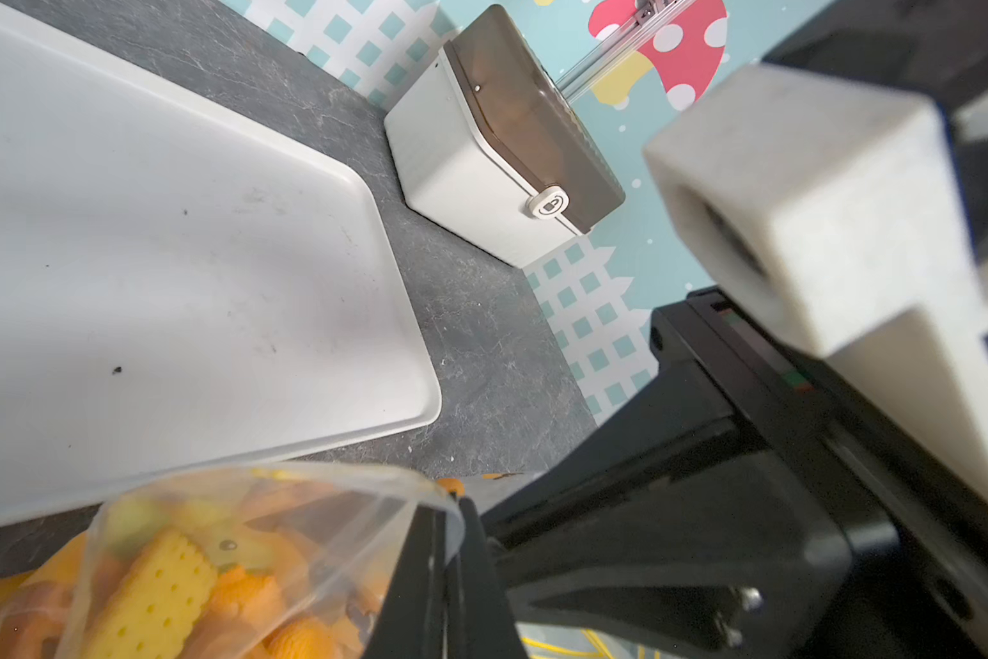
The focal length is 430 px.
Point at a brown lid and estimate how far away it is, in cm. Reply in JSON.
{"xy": [527, 121], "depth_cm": 48.9}
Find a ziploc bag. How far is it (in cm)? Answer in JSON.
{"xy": [228, 572], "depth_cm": 14.2}
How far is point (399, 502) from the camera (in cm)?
10.0
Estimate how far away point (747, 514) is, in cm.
8.7
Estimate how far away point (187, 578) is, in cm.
13.5
